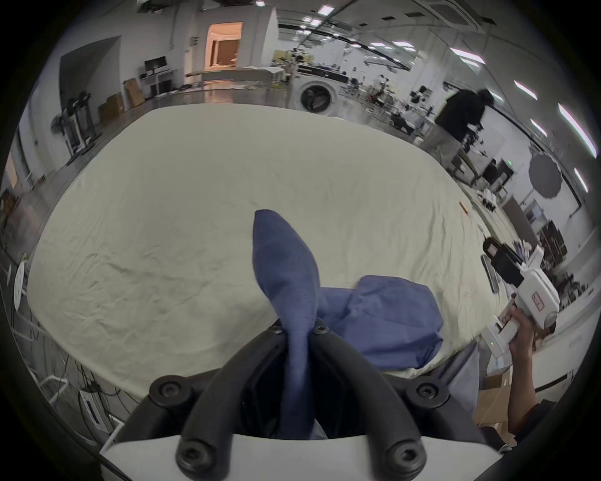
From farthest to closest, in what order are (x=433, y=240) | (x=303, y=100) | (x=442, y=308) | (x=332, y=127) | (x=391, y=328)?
(x=303, y=100)
(x=332, y=127)
(x=433, y=240)
(x=442, y=308)
(x=391, y=328)

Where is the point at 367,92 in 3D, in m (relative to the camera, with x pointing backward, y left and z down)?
(-5.912, -3.077, -6.874)

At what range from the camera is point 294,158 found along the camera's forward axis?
485 millimetres

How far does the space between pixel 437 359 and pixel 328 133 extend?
847 mm

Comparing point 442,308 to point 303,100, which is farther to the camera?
point 303,100

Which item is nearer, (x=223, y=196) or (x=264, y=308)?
(x=264, y=308)

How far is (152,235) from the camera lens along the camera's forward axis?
260 millimetres

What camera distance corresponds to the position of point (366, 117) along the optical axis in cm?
353.9

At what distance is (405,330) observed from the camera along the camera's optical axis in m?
0.23

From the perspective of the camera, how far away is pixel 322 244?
336mm

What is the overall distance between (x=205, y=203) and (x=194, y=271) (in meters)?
0.15

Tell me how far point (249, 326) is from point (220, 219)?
0.20 meters

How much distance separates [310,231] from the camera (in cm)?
34.6

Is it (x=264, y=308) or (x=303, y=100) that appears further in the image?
(x=303, y=100)

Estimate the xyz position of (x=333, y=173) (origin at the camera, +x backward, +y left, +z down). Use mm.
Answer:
(-480, -92, -192)

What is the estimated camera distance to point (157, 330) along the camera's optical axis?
0.18 metres

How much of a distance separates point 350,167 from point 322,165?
106 mm

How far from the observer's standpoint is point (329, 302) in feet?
0.84

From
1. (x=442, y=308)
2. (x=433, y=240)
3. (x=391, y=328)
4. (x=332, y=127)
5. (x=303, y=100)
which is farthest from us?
(x=303, y=100)

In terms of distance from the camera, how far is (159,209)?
29.4cm

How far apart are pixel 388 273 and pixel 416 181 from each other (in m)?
0.52

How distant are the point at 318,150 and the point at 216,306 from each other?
1.792 feet

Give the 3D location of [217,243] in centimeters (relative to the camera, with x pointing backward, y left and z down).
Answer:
(-28.8, 14.7, 0.5)
